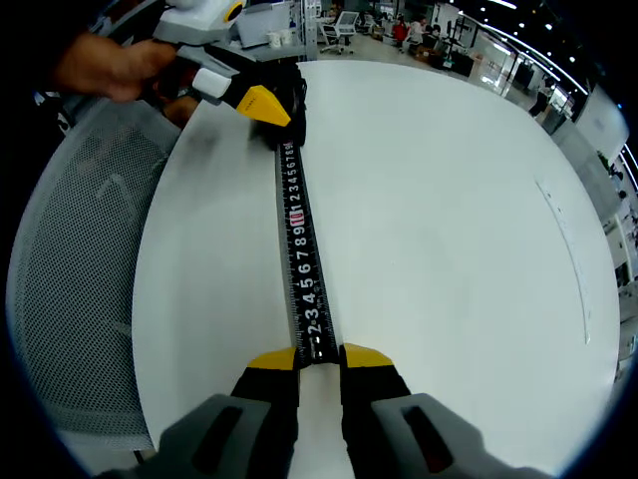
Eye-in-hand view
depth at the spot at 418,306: 0.14 metres.
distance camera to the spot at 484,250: 0.16 metres.
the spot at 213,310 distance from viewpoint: 0.14 metres.
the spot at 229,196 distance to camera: 0.18 metres.
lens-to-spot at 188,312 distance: 0.14 metres.
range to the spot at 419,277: 0.15 metres.
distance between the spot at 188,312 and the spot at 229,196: 0.11 metres.
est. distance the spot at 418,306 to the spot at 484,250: 0.10 metres.
